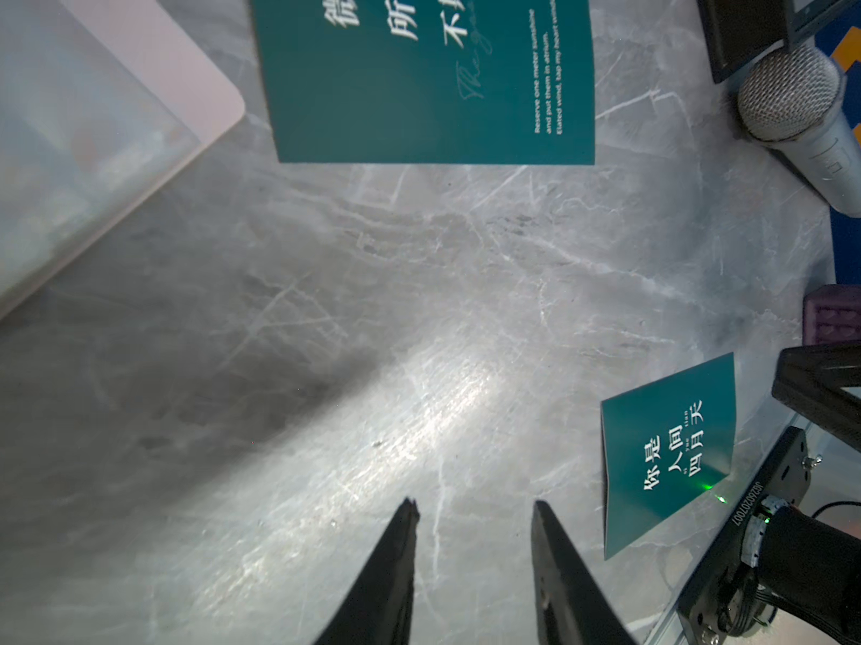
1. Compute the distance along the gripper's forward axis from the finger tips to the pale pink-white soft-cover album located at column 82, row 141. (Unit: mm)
36 millimeters.
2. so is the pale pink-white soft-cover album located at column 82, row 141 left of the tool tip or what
Yes.
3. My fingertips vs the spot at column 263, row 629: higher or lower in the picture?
Higher.
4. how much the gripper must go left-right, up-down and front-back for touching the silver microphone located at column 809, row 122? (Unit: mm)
197 millimeters right, 88 millimeters up, 177 millimeters forward.
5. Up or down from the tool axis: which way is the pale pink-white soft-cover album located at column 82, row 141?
Up.
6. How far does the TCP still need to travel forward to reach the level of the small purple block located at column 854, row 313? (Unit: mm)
205 millimeters.
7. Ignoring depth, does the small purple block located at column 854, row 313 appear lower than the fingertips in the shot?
No.
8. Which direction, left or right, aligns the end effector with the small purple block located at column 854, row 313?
Right.
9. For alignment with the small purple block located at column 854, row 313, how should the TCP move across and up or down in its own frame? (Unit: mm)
313 millimeters right, 44 millimeters down.
